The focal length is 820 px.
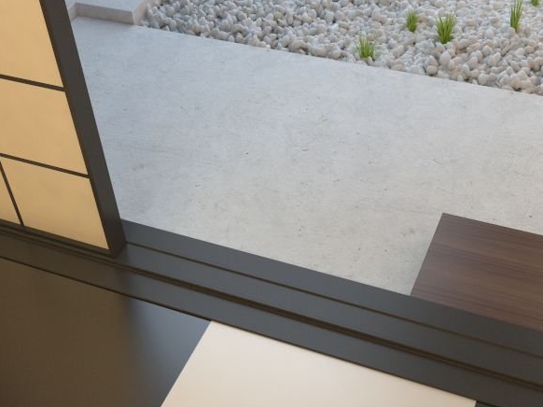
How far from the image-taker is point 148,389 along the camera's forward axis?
1.91 m

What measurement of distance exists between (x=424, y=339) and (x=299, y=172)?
0.87m

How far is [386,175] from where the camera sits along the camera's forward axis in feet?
8.62

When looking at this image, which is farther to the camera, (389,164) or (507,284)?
(389,164)

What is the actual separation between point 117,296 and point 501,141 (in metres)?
1.36

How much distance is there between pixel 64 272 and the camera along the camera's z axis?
2.20 m

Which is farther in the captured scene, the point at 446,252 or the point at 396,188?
the point at 396,188

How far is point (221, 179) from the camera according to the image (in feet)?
8.71

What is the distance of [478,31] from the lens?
324cm

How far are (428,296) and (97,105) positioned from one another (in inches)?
58.4

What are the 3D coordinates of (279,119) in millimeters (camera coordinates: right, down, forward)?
(26, -290, 2874)

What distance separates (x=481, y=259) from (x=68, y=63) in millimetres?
1168

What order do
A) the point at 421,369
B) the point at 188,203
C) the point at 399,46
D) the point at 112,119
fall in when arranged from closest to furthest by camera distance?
the point at 421,369, the point at 188,203, the point at 112,119, the point at 399,46

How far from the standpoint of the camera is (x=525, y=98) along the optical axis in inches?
113

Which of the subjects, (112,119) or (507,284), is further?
(112,119)

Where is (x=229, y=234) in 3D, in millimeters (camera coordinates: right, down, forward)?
(-125, 94, 2468)

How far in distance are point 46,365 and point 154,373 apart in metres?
0.27

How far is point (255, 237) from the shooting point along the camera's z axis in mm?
2452

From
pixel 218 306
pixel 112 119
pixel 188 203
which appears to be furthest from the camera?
pixel 112 119

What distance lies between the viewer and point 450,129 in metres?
2.78

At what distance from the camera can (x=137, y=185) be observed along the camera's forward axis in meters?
2.66

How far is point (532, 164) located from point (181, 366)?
4.37 ft

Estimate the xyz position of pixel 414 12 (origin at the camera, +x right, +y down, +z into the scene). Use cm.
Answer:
(55, -73, 325)
